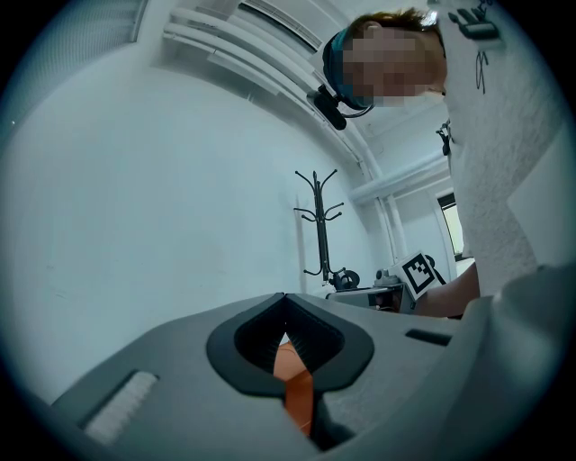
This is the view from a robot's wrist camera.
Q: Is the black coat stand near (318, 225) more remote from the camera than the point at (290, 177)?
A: No.
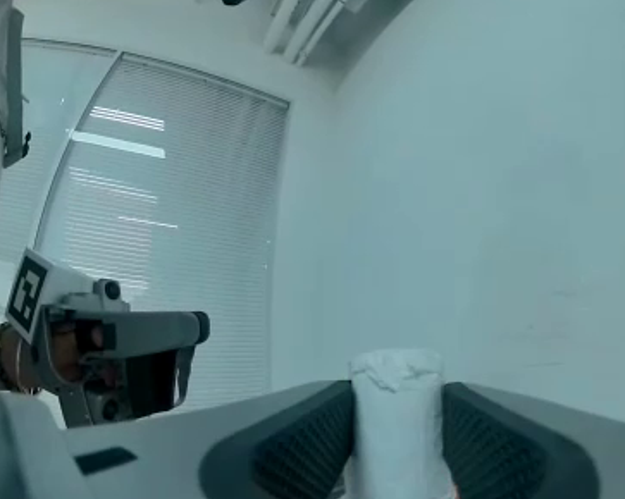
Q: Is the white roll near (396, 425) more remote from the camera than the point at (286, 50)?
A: No.
